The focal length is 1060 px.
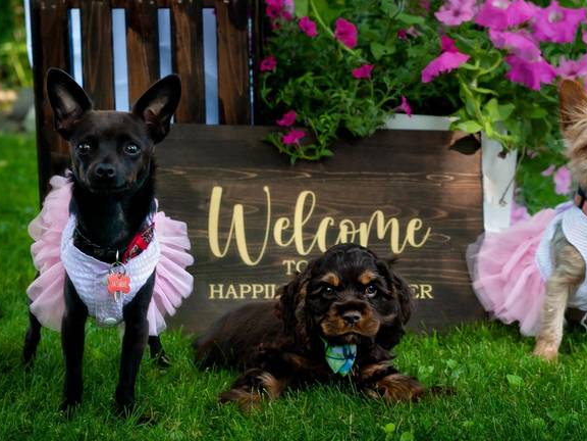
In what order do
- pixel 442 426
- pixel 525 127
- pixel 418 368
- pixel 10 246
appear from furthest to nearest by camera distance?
pixel 10 246
pixel 525 127
pixel 418 368
pixel 442 426

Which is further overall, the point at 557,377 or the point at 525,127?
the point at 525,127

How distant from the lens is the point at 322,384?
325 cm

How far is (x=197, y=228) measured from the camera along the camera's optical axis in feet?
13.2

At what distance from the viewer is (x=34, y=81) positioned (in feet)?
12.7

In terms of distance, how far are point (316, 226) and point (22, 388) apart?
51.1 inches

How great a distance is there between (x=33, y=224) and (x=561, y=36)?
2.05 m

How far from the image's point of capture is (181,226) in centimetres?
359

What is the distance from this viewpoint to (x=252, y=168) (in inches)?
159

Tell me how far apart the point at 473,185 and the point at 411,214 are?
275mm

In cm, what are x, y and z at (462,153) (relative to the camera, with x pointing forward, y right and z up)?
(412, 66, 26)

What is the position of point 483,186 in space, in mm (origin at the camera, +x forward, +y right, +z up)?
(4147, 747, 134)

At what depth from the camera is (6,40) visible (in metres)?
9.51

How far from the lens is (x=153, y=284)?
303cm

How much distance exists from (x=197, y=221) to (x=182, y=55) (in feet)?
2.02

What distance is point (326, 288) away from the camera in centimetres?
309

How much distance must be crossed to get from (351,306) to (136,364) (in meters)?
0.62

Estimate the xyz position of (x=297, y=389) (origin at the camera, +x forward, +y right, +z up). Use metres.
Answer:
(3.25, 0.01, -0.51)

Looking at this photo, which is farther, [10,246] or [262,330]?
[10,246]

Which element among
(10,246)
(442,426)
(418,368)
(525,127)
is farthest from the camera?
(10,246)

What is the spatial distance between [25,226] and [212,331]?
1923 mm

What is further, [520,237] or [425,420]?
[520,237]

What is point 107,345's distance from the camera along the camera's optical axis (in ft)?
12.2
